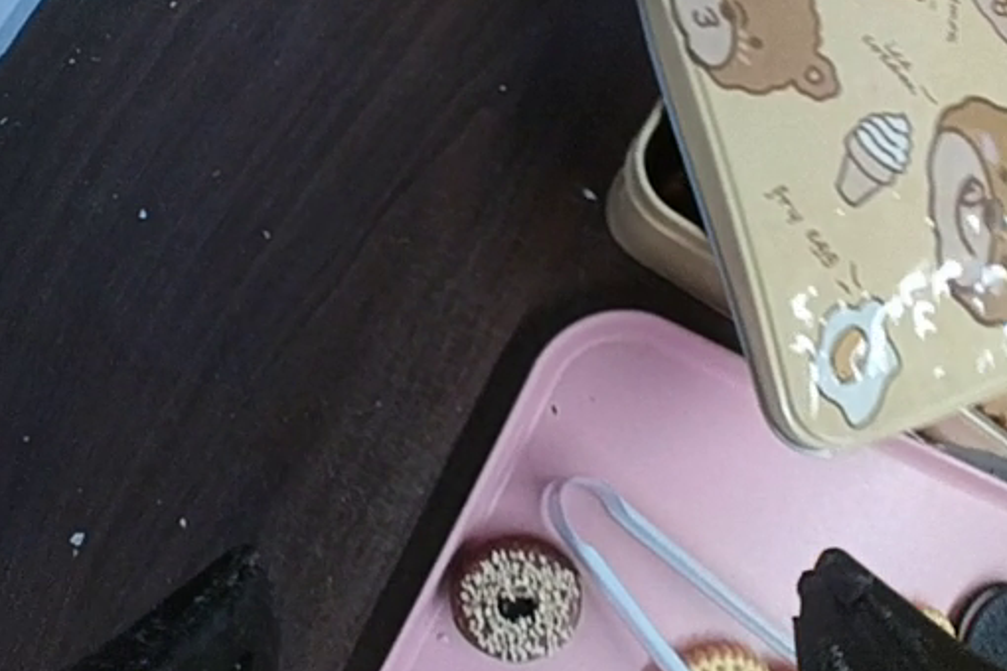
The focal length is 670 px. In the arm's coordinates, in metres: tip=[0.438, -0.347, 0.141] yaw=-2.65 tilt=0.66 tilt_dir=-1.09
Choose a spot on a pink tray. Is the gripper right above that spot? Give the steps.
Pink tray: at (634, 403)
Where the gripper would land: (533, 491)
Gap right in the picture ≈ 0.035 m
Gap up in the picture ≈ 0.031 m
Picture right, in the arm's axes = (cos(yaw), sin(yaw)) = (cos(-2.65), sin(-2.65)) = (-0.882, -0.472)
Picture up, in the arm's axes = (-sin(yaw), cos(yaw)) = (0.472, -0.882)
Move = gap right * picture right + gap up * picture up = 0.035 * (-0.882, -0.472) + 0.031 * (0.472, -0.882) = (-0.016, -0.044) m
New position = tip + move = (0.438, -0.347) + (-0.016, -0.044) = (0.422, -0.391) m
Length of the move = sqrt((-0.016)^2 + (-0.044)^2) = 0.047 m
Lined up (within 0.02 m)? 0.047 >= 0.02, so no
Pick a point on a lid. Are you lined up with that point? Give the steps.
Lid: at (915, 170)
Where the gripper would land: (533, 491)
Gap right in the picture ≈ 0.117 m
Gap up in the picture ≈ 0.097 m
Picture right, in the arm's axes = (cos(yaw), sin(yaw)) = (cos(-2.65), sin(-2.65)) = (-0.882, -0.472)
Picture up, in the arm's axes = (-sin(yaw), cos(yaw)) = (0.472, -0.882)
Move = gap right * picture right + gap up * picture up = 0.117 * (-0.882, -0.472) + 0.097 * (0.472, -0.882) = (-0.057, -0.141) m
New position = tip + move = (0.438, -0.347) + (-0.057, -0.141) = (0.381, -0.488) m
Length of the move = sqrt((-0.057)^2 + (-0.141)^2) = 0.152 m
Lined up (within 0.02 m)? 0.152 >= 0.02, so no
